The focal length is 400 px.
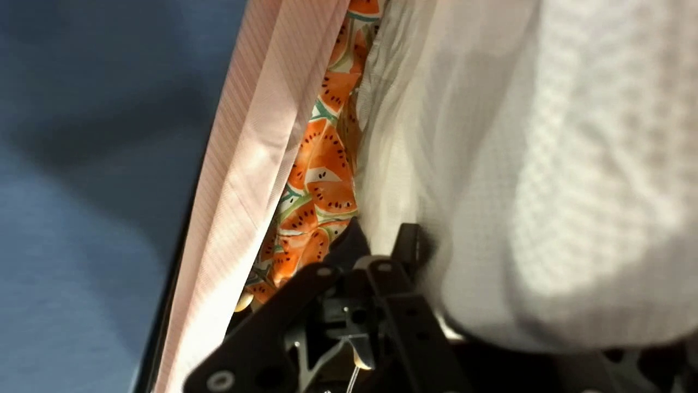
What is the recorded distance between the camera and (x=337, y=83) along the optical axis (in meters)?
0.487

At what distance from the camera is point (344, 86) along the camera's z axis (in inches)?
19.25

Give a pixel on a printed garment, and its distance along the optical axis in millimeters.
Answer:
(328, 147), 528 millimeters

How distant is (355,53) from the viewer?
0.486 m
